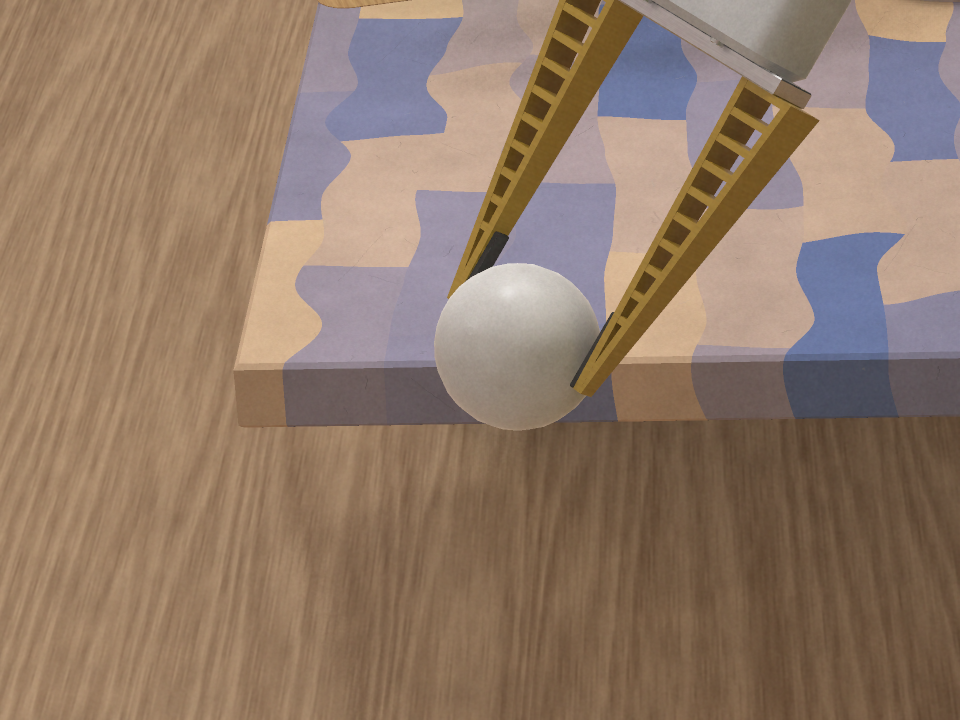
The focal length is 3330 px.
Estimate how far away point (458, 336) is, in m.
1.11
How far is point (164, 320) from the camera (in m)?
2.82
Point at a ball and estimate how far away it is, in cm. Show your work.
Location: (514, 345)
Endpoints: (496, 426), (532, 264)
Size in the image = sqrt((532 - 496)^2 + (426 - 264)^2) = 166 px
Actual size: about 5.6 cm
Distance from the camera = focal length * actual size / size in the image = 3330 * 5.6 / 166 = 112.3 cm
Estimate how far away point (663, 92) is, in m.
1.55
